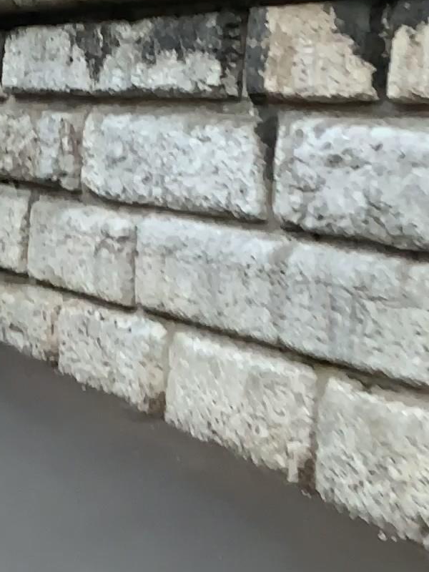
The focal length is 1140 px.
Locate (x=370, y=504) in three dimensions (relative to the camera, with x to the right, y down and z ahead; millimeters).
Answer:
(499, 697, 3707)

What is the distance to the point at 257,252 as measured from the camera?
4112 millimetres

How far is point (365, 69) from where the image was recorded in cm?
368

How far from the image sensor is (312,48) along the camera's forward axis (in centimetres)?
388

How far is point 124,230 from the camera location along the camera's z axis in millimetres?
4808

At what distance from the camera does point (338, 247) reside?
148 inches

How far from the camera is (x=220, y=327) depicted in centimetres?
429

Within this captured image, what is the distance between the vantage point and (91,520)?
3.63 m

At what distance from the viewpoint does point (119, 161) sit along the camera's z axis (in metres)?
4.82

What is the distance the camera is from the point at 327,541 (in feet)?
11.7

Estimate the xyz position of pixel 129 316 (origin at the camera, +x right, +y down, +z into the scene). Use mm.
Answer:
(-359, 128, 4801)
